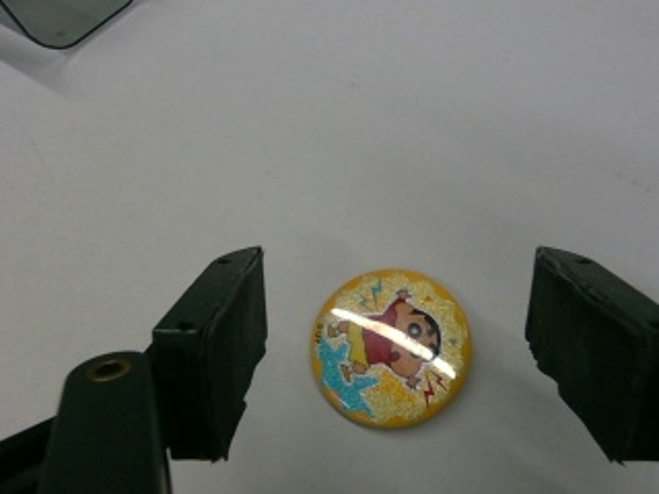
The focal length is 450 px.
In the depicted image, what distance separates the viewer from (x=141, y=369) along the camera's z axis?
0.214 ft

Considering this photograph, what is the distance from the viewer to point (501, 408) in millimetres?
117

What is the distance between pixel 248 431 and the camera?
0.12 meters

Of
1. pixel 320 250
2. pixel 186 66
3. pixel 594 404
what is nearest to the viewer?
pixel 594 404

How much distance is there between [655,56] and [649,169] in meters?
0.06

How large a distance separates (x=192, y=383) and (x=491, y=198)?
115 mm

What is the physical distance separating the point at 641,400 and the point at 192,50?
20.4 cm

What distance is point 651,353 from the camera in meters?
0.06

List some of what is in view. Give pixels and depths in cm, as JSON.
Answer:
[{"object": "round badge", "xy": [392, 346], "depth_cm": 12.4}]

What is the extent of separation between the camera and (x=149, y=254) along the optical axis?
0.500 feet

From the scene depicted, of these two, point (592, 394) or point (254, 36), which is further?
point (254, 36)

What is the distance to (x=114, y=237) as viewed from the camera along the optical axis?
6.18 inches

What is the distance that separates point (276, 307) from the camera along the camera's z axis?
13.8 cm

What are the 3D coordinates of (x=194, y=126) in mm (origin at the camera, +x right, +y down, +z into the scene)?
(-52, -47, 177)

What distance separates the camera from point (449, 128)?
0.534 feet

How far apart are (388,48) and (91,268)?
5.57 inches

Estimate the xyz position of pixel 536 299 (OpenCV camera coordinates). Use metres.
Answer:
(0.043, 0.011, 0.091)

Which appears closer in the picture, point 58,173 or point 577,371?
point 577,371
